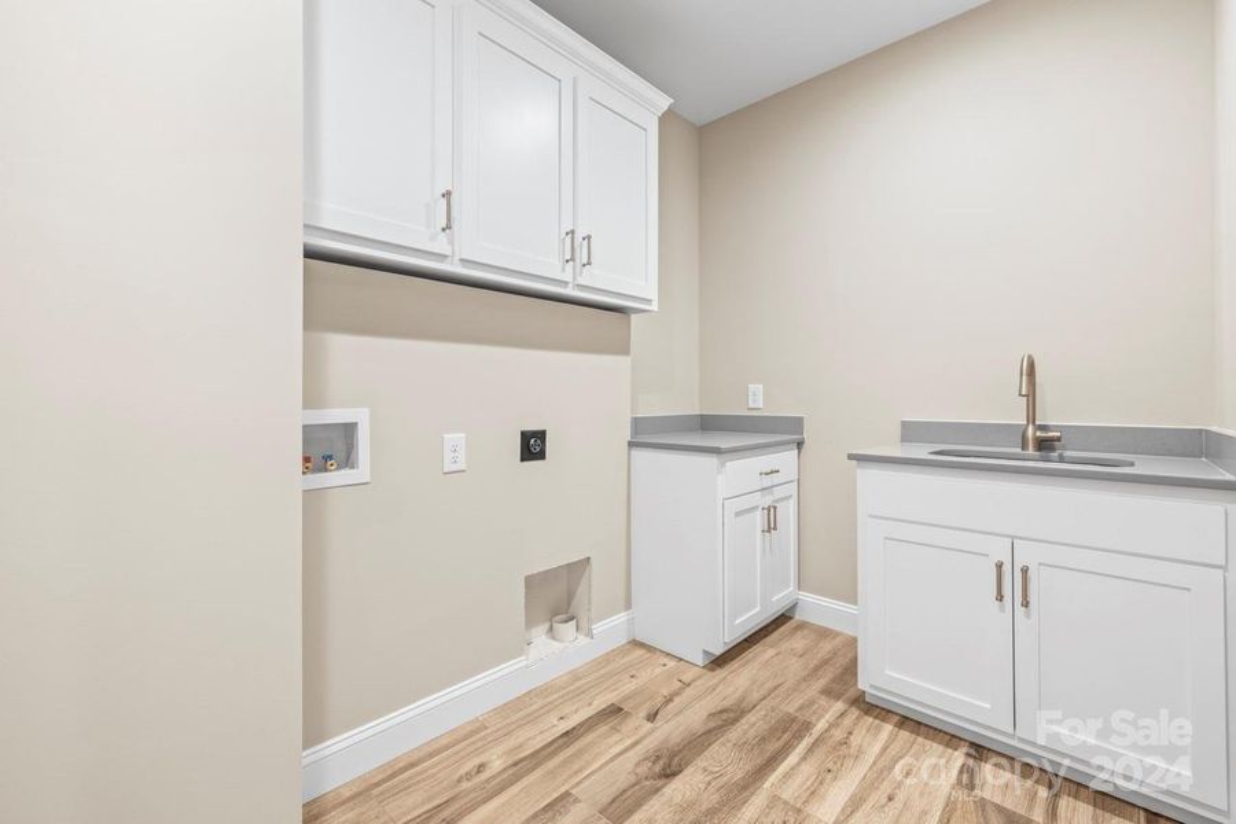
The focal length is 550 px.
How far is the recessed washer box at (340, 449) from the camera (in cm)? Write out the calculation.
Opposite edges: (336, 409), (336, 487)
Real size ≈ 22.1 cm
Size in pixels = 487 − 409 = 78 px
Depth = focal length × real size / size in pixels = 550 × 22.1 / 78 = 155.8 cm
